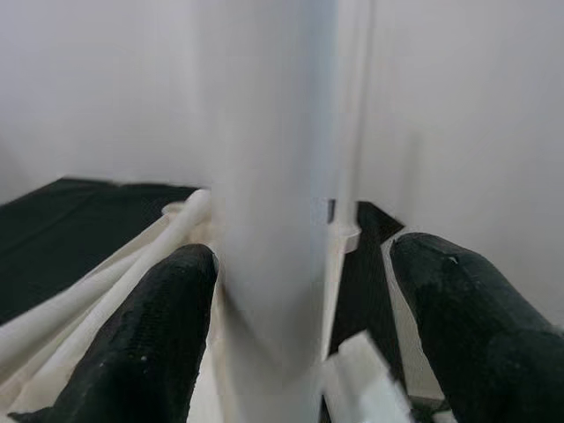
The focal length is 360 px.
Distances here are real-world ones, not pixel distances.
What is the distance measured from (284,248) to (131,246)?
1.889 feet

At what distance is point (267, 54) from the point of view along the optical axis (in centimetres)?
7.0

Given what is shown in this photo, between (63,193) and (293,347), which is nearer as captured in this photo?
(293,347)

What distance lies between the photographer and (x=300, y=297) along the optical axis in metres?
0.090

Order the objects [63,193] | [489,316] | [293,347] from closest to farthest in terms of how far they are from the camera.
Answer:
[489,316], [293,347], [63,193]

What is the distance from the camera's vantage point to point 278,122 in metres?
0.076

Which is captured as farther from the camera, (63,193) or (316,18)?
(63,193)

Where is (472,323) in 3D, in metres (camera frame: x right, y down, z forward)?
(0.033, 0.021, 0.065)

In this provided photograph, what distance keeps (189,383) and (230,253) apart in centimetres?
2.9

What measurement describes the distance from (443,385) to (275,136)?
62 mm

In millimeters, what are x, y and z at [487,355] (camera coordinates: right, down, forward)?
(33, 25, 61)

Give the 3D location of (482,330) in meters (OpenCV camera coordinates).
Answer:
(0.034, 0.021, 0.063)

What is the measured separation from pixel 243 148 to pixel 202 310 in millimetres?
37

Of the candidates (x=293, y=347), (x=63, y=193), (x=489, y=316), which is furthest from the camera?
(x=63, y=193)

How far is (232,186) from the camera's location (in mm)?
80

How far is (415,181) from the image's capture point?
0.832 metres

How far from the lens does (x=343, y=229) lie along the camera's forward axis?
2.211 feet

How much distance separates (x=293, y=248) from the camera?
0.086 m

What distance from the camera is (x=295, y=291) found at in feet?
0.292

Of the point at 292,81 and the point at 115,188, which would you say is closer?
the point at 292,81

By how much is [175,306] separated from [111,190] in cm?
85.3

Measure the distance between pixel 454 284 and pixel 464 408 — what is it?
0.073 feet

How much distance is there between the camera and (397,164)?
2.691 feet
